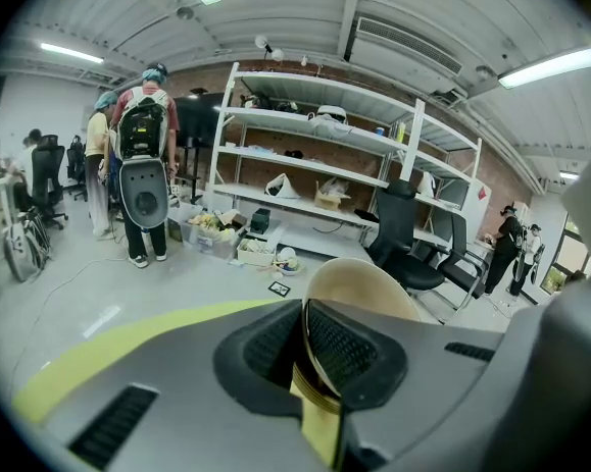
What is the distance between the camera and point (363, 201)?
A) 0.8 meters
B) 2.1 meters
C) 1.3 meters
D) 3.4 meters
B)
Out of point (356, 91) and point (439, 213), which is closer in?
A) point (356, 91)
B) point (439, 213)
A)
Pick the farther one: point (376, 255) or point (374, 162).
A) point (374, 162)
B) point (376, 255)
A)
